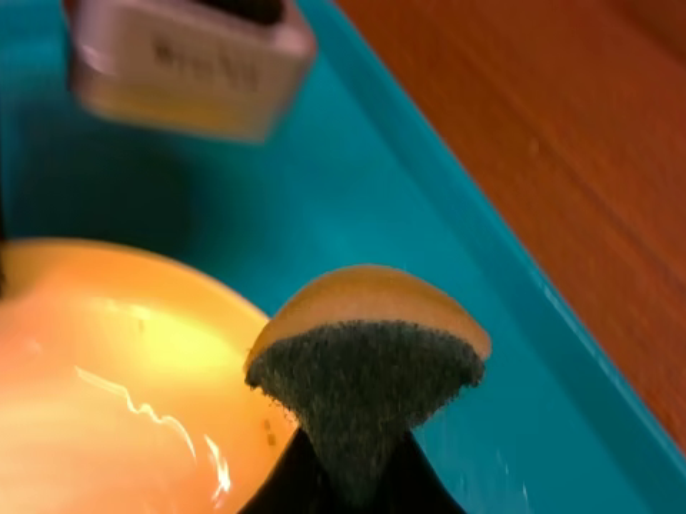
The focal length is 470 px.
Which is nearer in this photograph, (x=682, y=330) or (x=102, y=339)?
(x=102, y=339)

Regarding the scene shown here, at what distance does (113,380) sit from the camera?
14.6 centimetres

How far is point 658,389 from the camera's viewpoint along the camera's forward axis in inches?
7.35

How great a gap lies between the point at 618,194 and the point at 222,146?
20.0 cm

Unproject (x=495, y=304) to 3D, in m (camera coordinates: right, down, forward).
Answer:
(0.062, 0.020, 0.188)

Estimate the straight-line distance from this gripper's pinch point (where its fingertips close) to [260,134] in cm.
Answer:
6.3

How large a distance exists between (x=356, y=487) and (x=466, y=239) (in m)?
0.151

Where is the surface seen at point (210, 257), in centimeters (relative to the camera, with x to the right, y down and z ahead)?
(-5.0, 0.0, 17.5)

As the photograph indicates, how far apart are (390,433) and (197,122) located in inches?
2.65

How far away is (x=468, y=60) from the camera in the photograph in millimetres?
269

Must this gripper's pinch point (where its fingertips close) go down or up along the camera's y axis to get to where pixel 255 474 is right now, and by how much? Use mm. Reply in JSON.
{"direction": "down", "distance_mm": 32}

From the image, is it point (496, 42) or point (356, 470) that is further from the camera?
point (496, 42)

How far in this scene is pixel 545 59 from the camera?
0.937 feet

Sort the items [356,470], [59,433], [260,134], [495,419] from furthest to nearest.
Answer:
[495,419] → [59,433] → [260,134] → [356,470]

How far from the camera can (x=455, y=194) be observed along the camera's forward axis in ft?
0.662

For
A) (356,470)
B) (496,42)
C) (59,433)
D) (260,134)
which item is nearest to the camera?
(356,470)

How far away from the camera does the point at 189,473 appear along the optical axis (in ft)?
0.453

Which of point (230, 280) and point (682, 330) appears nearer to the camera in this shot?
point (230, 280)

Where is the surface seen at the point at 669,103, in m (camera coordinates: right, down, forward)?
(0.209, -0.098, 0.289)

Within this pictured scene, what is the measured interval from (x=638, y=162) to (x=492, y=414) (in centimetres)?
18.0

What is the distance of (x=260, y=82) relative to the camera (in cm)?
8.9

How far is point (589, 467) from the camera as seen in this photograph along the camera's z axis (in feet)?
0.534

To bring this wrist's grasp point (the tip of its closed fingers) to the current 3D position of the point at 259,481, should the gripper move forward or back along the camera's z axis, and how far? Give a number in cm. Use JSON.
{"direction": "forward", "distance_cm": 4.5}

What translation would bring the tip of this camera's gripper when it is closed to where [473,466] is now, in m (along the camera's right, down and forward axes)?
(0.043, 0.037, 0.061)

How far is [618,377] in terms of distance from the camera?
0.548 ft

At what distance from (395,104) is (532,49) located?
0.134 m

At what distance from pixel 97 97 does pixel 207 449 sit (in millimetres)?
106
